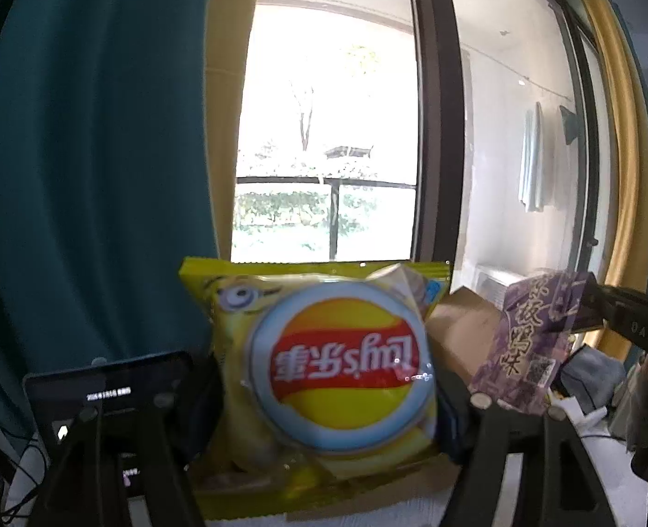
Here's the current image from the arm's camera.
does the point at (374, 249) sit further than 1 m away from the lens Yes.
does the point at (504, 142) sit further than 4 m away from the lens No.
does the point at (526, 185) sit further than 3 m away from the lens No.
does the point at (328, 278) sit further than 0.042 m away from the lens Yes.
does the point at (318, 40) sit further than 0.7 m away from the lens Yes.
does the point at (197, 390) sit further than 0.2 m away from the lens No.
